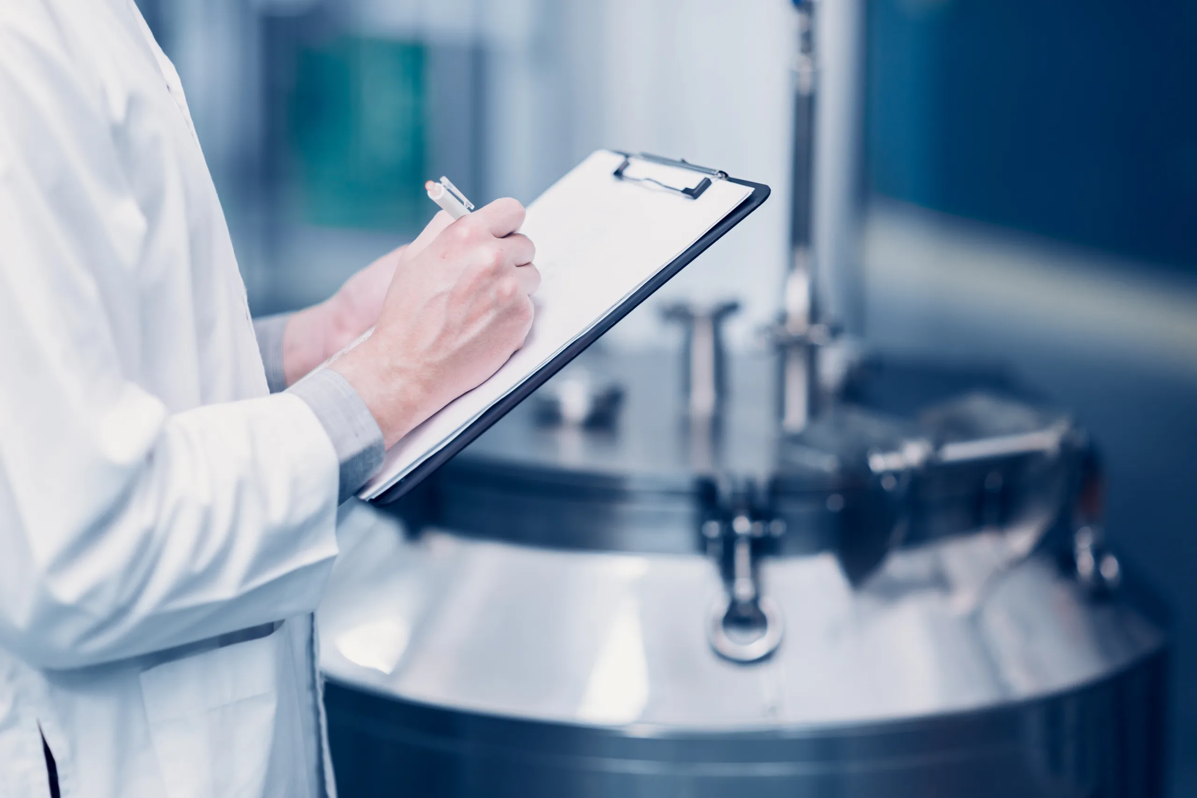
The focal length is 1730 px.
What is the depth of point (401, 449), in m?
1.091
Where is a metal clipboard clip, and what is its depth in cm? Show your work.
Location: (674, 164)
Edges: (619, 165), (725, 178)
Span in pixels = √((725 - 619)² + (178 - 165)²) = 107 px
True span ≈ 7.1 cm
Distance from the camera = focal length × true span / span in pixels = 1730 × 7.1 / 107 = 114.8 cm
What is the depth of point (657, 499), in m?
1.363
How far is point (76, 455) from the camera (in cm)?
92.4
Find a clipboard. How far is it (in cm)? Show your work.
Location: (600, 323)
Edges: (388, 503), (725, 172)
Span in pixels = √((725 - 388)² + (503 - 172)²) = 472 px
True span ≈ 29.6 cm
Distance from the camera = focal length × true span / span in pixels = 1730 × 29.6 / 472 = 108.5 cm
